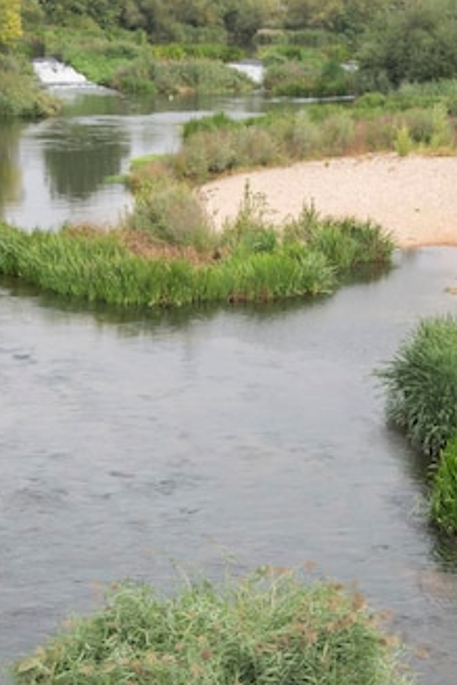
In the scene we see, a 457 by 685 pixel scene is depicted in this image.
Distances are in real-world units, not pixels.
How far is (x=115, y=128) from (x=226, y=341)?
33479mm

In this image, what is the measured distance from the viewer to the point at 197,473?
1462 centimetres

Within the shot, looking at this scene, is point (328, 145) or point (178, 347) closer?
point (178, 347)

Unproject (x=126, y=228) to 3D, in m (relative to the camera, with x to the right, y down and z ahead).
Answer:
(-1.87, -2.08, 25.30)

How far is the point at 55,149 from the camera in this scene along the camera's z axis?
45.3 m

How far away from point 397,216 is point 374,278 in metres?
5.86

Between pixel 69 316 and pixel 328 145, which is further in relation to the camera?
pixel 328 145

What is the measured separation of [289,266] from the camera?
2343 cm

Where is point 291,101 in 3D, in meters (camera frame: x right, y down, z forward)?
(2.97, -11.37, 65.22)

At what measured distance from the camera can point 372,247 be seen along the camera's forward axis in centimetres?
2604

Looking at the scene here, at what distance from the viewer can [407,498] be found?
46.1ft

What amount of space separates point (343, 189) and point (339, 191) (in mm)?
411

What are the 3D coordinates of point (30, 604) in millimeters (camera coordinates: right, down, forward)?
(-1671, 2205, 11430)

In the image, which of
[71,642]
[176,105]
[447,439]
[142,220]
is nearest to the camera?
[71,642]

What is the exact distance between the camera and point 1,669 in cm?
947

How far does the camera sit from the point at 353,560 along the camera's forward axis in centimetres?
1240

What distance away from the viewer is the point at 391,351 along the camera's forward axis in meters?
19.7

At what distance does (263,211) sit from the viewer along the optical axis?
89.4 feet

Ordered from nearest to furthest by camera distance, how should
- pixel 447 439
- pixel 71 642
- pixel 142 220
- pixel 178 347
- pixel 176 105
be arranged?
pixel 71 642 → pixel 447 439 → pixel 178 347 → pixel 142 220 → pixel 176 105

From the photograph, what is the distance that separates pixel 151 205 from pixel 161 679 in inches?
704

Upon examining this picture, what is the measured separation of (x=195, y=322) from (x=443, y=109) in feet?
81.5

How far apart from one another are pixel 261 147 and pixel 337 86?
2954 centimetres

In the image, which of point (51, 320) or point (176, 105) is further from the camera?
point (176, 105)
